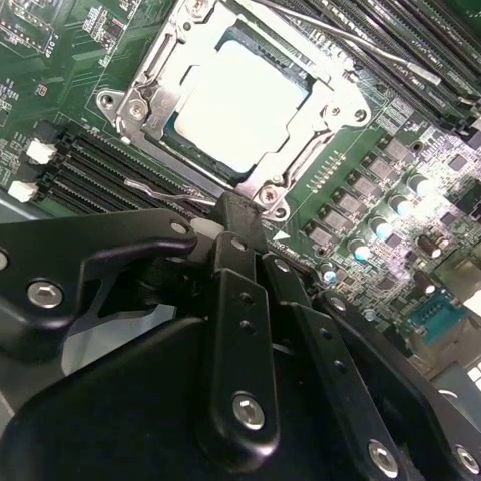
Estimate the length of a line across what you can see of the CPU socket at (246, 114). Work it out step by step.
Physical span ≈ 8.5 cm
Endpoints: (157, 38), (307, 167)
Span in pixels = √((307 − 157)² + (167 − 38)²) = 198 px
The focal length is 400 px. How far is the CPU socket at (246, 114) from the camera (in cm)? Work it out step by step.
Distance = focal length × physical span ÷ span in pixels = 400 × 8.5 ÷ 198 = 17.2 cm
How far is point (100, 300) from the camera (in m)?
0.10
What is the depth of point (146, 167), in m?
0.19
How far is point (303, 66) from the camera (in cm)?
16.3
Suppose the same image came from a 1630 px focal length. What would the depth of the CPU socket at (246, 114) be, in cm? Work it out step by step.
Distance = focal length × physical span ÷ span in pixels = 1630 × 8.5 ÷ 198 = 70.0 cm
